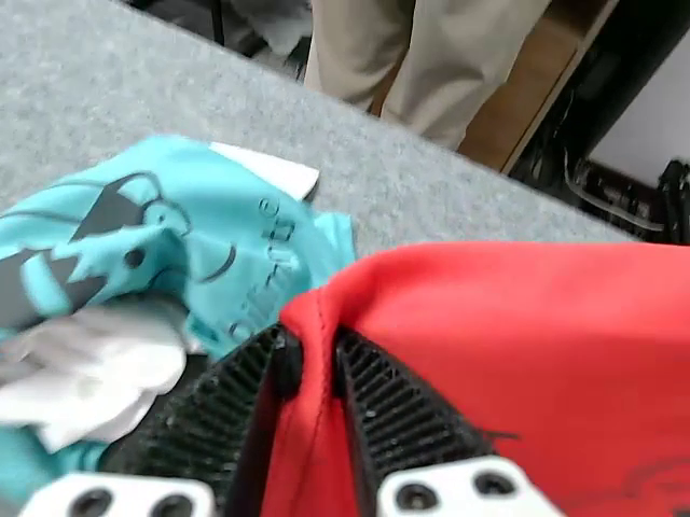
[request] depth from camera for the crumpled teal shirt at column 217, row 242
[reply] approx. 25.2 cm
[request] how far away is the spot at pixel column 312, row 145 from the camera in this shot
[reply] approx. 40.9 cm
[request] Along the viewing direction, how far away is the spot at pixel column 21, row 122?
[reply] approx. 38.1 cm
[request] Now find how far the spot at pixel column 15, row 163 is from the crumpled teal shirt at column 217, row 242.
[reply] approx. 20.6 cm
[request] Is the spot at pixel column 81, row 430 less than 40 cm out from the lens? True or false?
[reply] true
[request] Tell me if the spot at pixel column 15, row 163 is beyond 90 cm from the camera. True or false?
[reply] false
